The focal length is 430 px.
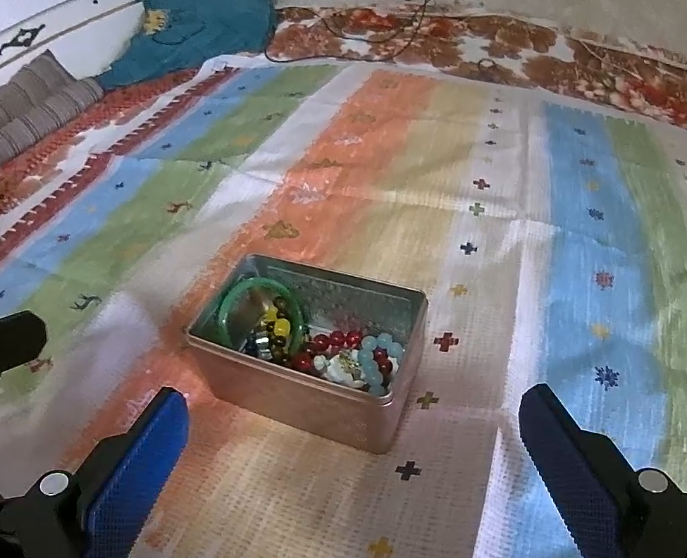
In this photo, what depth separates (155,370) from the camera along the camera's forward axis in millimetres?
319

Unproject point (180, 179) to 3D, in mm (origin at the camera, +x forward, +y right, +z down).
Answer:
(524, -212, -128)

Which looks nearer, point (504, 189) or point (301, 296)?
point (301, 296)

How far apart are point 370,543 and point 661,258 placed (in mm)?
409

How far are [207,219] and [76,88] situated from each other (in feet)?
2.14

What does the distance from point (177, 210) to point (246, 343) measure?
22.5cm

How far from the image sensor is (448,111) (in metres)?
0.62

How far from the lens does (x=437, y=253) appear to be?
0.41m

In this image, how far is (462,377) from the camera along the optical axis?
0.30 m

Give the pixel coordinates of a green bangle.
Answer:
(239, 296)

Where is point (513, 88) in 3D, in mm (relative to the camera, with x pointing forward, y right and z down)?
(706, 312, -355)

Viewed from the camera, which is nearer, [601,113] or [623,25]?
[601,113]

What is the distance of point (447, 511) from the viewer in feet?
0.74

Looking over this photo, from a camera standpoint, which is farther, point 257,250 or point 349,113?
point 349,113

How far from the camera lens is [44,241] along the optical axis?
45.3 cm

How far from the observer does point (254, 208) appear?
1.547ft

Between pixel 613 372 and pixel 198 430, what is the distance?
321 mm

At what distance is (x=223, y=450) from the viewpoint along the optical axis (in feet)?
0.89
